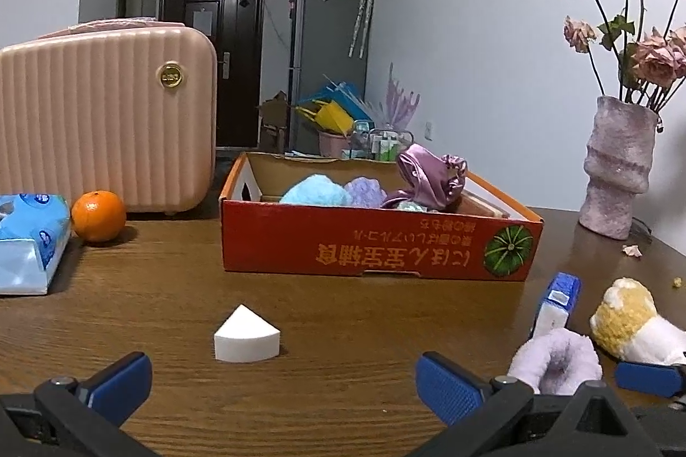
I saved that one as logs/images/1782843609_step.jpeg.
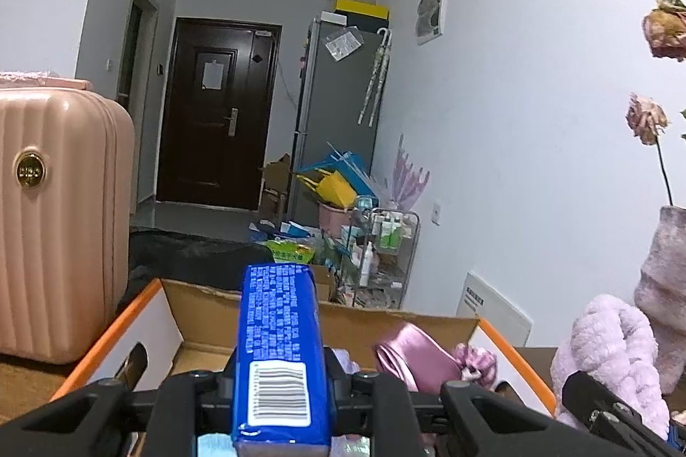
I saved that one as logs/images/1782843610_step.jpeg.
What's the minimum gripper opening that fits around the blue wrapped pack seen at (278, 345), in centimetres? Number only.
2.5
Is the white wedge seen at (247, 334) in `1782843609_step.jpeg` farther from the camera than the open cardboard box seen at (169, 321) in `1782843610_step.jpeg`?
no
